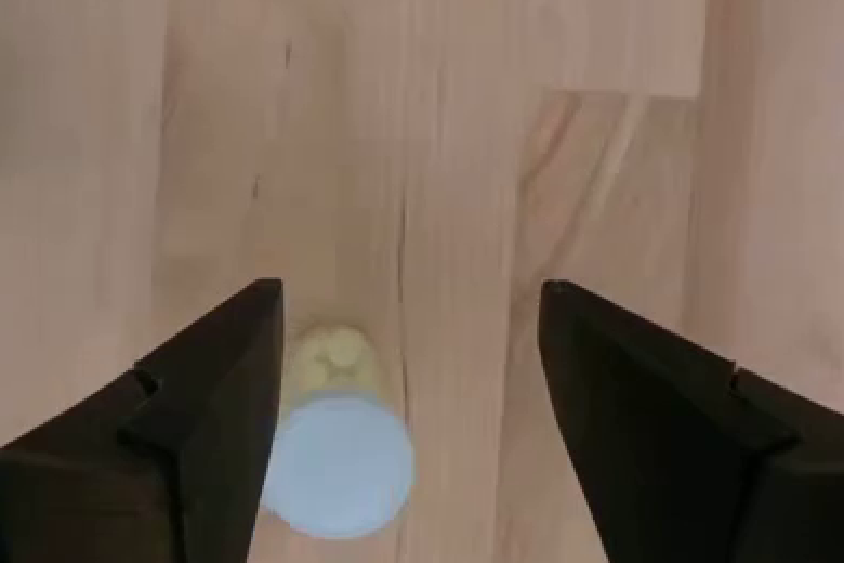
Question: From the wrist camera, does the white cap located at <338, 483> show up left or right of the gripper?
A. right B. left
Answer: B

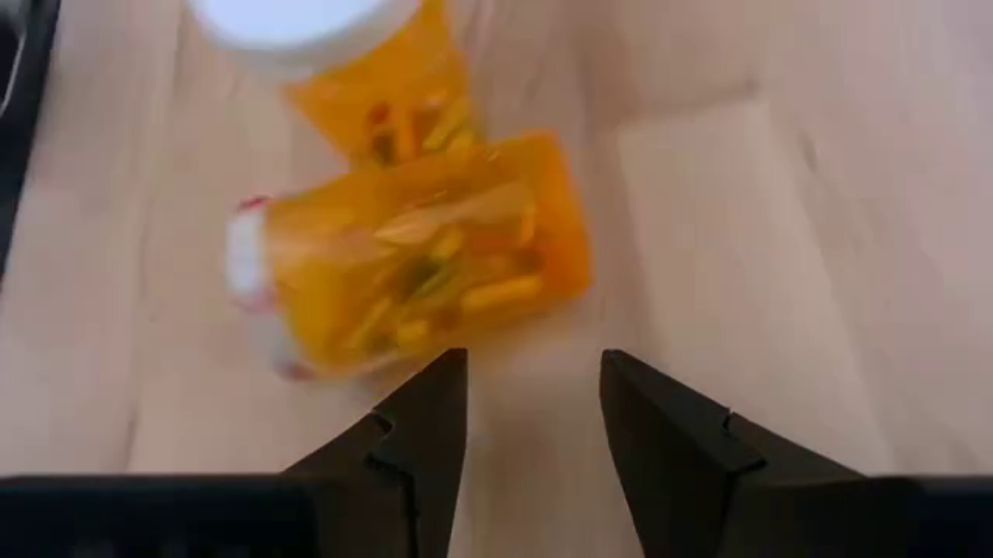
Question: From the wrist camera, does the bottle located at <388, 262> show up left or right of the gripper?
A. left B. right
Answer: A

